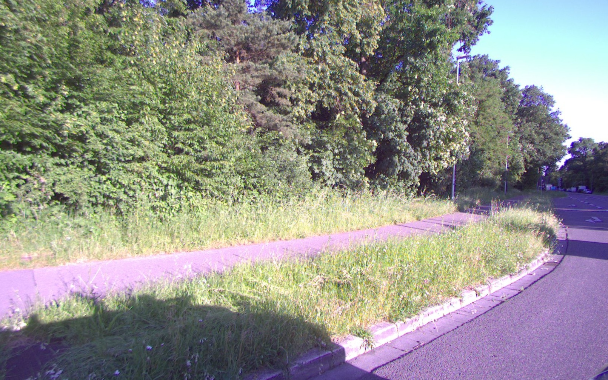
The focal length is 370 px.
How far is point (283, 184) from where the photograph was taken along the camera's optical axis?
41.2ft

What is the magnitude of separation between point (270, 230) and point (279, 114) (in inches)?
319

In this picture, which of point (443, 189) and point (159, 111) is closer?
point (159, 111)

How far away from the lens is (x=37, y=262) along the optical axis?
5.77m

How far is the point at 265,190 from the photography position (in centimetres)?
1055

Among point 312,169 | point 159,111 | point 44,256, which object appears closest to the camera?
point 44,256

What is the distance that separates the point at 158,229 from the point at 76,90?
3203 millimetres

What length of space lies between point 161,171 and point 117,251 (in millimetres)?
3479

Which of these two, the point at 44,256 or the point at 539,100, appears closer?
the point at 44,256

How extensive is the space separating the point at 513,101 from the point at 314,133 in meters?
53.3

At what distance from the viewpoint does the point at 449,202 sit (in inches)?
757

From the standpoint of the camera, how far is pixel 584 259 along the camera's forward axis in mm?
8242

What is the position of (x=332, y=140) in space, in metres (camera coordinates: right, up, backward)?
(1.11, 1.90, -14.89)

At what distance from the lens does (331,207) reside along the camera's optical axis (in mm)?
12112

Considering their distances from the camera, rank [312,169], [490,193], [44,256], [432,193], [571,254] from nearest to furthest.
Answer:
[44,256] < [571,254] < [312,169] < [432,193] < [490,193]

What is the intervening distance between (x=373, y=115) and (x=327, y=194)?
5.36 metres

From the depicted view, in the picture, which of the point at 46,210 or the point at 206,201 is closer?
the point at 46,210

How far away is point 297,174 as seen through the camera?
1234 centimetres

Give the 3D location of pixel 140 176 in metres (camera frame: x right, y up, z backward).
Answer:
(-3.80, 0.31, -8.65)

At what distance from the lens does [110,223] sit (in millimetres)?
7601

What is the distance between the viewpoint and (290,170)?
1260 cm

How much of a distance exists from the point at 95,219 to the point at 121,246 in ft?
4.15

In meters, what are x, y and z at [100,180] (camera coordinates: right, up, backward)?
(-4.19, 0.18, -7.70)
